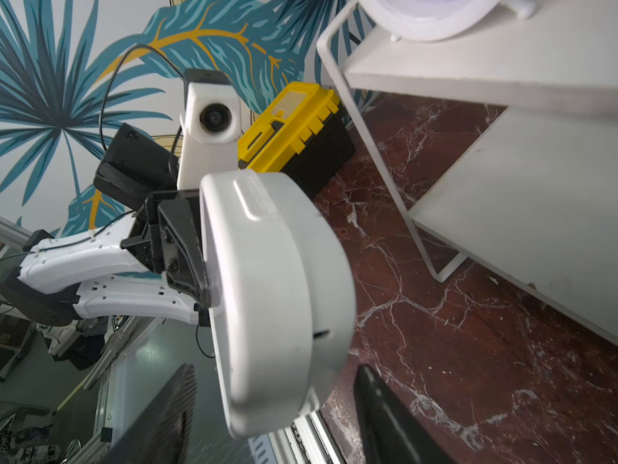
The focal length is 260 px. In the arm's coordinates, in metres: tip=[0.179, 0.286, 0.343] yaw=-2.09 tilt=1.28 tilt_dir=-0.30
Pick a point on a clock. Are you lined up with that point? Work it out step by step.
Clock: pixel (277, 296)
Going straight down, the gripper lands at: (441, 453)
Offset right in the picture ~ 0.023 m, ignoring height (the point only appears left of the landing spot because of the viewpoint)
Offset up in the picture ~ 0.008 m
Picture right, in the arm's axes = (cos(yaw), sin(yaw)) = (cos(-2.09), sin(-2.09)) = (-0.496, -0.868)
Picture up, in the arm's axes = (-sin(yaw), cos(yaw)) = (0.868, -0.496)
Move = offset right * picture right + offset up * picture up = 0.023 * (-0.496, -0.868) + 0.008 * (0.868, -0.496) = (-0.004, -0.024) m
New position = tip + move = (0.179, 0.286) + (-0.004, -0.024) = (0.175, 0.262) m
Distance to move = sqrt((-0.004)**2 + (-0.024)**2) = 0.024 m
Lined up (within 0.02 m)? 0.024 >= 0.02, so no
